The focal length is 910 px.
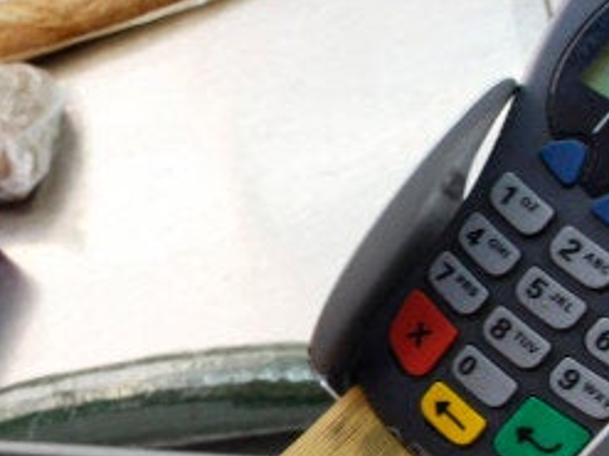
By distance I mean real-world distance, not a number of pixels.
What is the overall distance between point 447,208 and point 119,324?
32cm

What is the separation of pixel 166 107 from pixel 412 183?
445mm

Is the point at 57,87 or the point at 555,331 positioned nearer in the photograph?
the point at 555,331

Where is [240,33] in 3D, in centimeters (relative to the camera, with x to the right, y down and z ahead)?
(-6, -17, 80)

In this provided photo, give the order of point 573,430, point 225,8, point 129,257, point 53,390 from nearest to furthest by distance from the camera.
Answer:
1. point 573,430
2. point 53,390
3. point 129,257
4. point 225,8

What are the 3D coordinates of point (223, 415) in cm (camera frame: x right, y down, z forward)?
(-5, 11, 54)

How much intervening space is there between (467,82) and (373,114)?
74 mm

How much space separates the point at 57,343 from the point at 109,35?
323mm

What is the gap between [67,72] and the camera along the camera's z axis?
0.82 m

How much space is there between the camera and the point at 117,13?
0.82 meters

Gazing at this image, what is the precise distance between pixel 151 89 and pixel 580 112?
1.61 feet

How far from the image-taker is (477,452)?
371mm

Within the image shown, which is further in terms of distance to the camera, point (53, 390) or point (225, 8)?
point (225, 8)

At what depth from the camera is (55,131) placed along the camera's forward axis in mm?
744

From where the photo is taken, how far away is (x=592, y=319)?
1.18 ft

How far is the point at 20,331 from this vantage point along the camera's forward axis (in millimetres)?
654

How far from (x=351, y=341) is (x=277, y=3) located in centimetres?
49

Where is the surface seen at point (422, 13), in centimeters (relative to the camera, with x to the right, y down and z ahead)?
(10, -18, 77)

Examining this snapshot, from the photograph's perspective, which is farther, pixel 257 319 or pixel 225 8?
pixel 225 8

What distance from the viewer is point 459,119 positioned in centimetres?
36

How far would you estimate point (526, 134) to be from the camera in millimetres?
375

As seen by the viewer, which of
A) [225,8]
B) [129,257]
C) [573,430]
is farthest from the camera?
[225,8]

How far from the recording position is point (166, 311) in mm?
644
